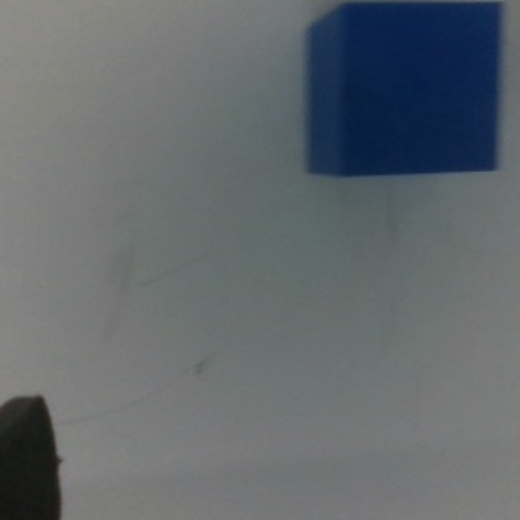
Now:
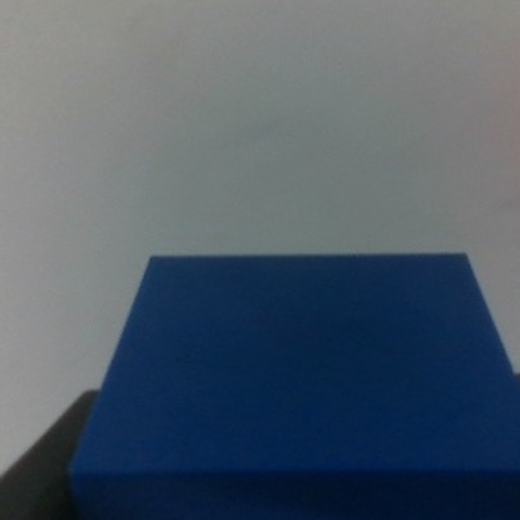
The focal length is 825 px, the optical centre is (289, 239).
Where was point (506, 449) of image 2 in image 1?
on the gripper
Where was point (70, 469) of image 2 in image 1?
on the gripper
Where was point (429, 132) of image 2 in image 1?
out of view
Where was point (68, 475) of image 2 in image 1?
on the gripper
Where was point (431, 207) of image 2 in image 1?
out of view
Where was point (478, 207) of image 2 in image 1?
out of view
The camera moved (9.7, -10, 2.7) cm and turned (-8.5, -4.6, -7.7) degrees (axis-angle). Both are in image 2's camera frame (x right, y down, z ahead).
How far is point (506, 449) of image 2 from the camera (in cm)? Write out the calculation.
In image 1: it moves with the camera, so can't triangulate
Depth ≈ 10.5 cm
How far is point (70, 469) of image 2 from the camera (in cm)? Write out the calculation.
In image 1: it moves with the camera, so can't triangulate
Depth ≈ 9.4 cm
